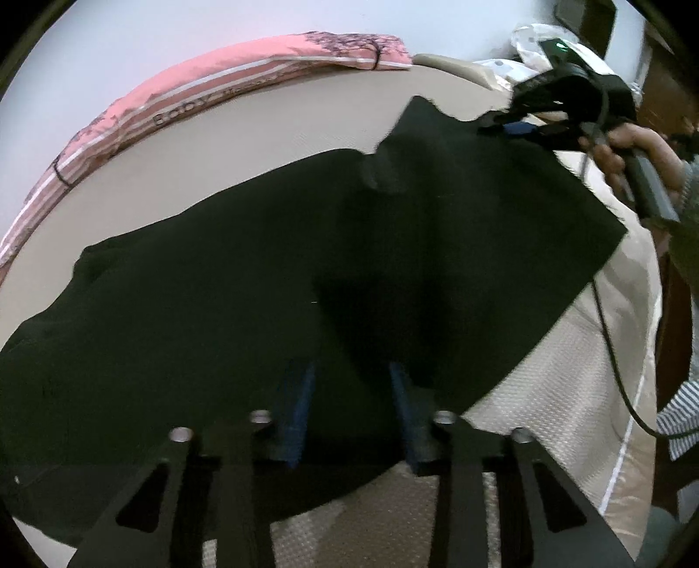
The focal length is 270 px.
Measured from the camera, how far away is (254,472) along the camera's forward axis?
2.00 inches

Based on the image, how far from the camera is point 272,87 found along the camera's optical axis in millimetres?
321

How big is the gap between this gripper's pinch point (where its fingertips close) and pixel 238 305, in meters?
0.067

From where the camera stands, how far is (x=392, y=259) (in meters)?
0.147

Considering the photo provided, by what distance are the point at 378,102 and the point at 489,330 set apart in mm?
317

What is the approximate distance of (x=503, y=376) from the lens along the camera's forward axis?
0.406 feet

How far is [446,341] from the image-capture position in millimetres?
128

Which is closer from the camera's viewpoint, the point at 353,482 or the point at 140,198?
the point at 353,482

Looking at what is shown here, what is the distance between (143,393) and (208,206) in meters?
0.128

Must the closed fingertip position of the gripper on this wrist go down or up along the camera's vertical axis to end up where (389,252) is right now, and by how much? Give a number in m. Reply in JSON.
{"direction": "up", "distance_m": 0.059}

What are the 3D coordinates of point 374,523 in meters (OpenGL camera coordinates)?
(0.010, -0.108, -0.093)

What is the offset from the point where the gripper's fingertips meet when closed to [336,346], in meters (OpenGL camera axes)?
(-0.007, 0.010, 0.002)

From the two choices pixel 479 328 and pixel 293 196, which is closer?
pixel 479 328

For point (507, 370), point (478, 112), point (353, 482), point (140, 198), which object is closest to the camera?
point (353, 482)

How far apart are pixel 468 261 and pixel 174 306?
17.3 centimetres

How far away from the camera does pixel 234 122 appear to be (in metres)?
0.261

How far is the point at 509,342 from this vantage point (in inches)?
5.15

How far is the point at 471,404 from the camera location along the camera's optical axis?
117 millimetres

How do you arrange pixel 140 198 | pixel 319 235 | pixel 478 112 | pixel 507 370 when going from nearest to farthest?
pixel 507 370 < pixel 319 235 < pixel 140 198 < pixel 478 112

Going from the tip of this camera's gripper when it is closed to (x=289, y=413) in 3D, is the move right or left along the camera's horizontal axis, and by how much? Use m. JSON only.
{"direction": "left", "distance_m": 0.019}

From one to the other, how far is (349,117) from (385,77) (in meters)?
0.205

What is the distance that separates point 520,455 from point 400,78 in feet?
1.716

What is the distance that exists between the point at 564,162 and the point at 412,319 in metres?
0.337

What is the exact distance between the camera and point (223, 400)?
0.112 metres

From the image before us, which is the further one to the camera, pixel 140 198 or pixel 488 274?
pixel 140 198

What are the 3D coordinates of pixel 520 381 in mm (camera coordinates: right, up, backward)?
(95, -49, -125)

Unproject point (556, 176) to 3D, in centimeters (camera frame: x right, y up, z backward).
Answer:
(22.4, 13.0, -21.1)
